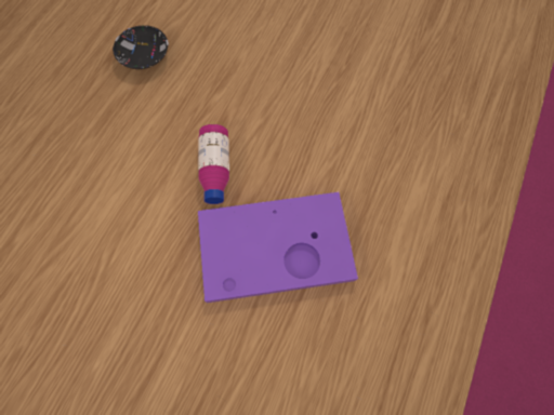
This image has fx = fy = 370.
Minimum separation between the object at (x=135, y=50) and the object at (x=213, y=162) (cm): 16.3
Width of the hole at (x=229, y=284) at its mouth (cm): 1.9
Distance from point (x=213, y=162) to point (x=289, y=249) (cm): 17.1
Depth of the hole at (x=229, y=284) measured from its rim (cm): 0.4
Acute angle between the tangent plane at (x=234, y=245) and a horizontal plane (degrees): 0
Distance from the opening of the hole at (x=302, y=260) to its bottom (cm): 1.1
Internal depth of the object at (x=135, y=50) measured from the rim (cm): 1.9
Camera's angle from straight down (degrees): 20
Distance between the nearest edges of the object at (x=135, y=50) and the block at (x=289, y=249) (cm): 28.4
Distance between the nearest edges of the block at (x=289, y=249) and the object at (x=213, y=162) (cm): 1.1
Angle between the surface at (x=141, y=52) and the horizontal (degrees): 0
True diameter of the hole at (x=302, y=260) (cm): 5.2
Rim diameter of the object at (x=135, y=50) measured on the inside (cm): 9.2
